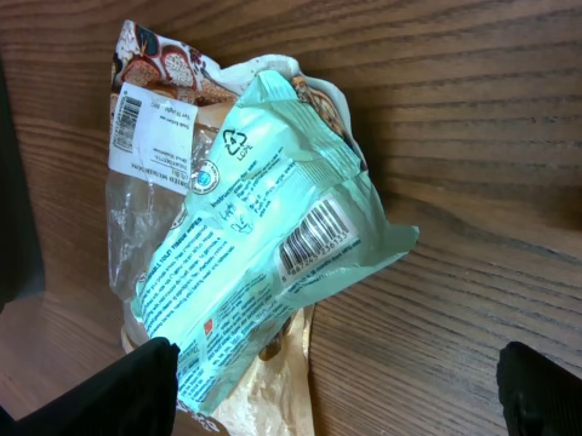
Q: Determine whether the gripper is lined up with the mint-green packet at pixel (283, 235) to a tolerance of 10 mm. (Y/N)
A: N
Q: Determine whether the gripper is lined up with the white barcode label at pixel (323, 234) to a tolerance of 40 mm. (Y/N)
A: Y
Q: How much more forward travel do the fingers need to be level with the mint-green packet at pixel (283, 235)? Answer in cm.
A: 4.6 cm
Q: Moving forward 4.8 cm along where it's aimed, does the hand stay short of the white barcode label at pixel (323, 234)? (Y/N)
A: N
